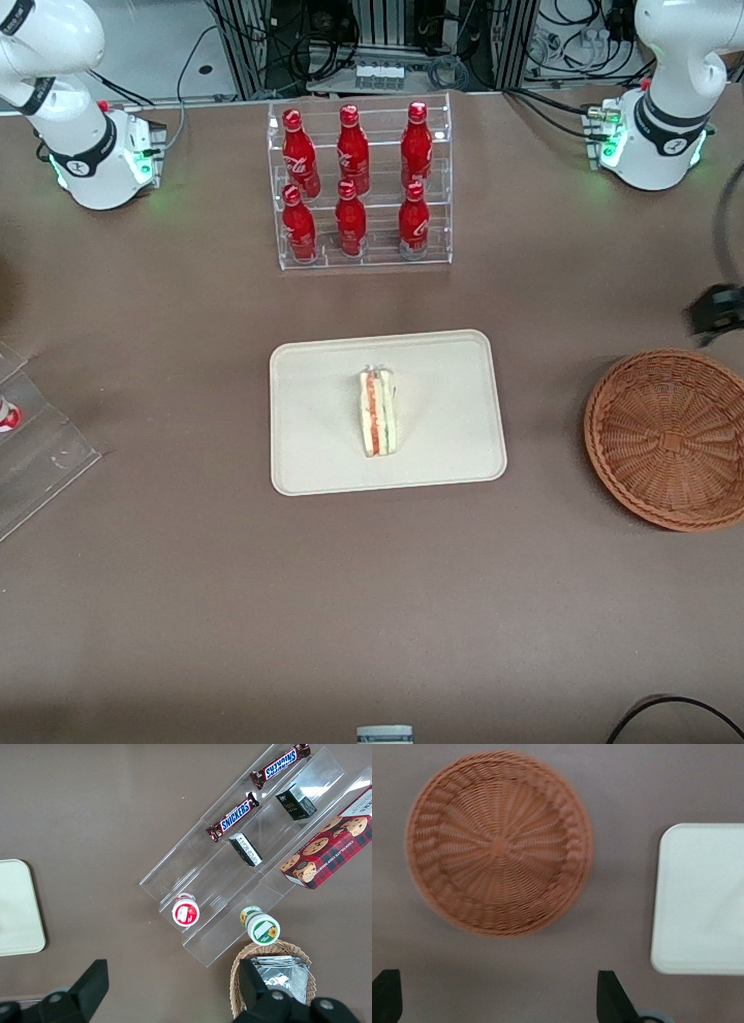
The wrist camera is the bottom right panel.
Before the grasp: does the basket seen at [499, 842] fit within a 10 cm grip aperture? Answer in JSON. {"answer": false}
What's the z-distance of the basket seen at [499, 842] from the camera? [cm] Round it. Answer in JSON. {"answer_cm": 56}
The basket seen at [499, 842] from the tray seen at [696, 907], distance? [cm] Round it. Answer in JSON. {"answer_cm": 36}
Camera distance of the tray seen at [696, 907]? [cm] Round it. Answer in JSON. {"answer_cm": 58}
